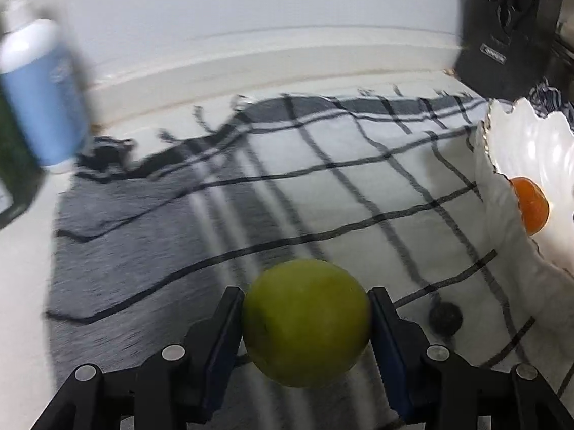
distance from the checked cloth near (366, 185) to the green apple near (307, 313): 16 centimetres
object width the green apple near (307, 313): 4 centimetres
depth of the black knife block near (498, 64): 35 centimetres
